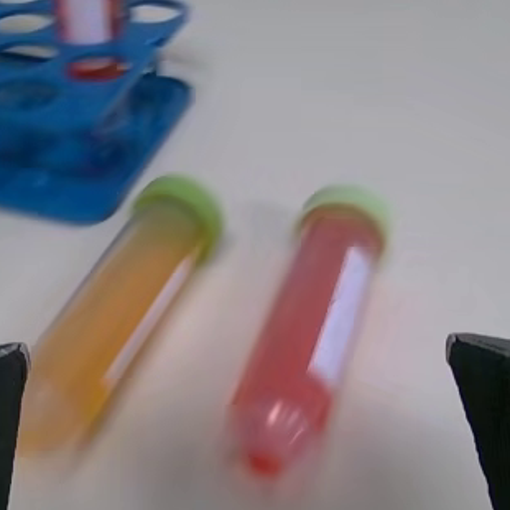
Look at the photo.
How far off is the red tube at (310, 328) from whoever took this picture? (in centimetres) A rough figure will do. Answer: 19
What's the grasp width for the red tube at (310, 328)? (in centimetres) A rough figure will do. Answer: 3
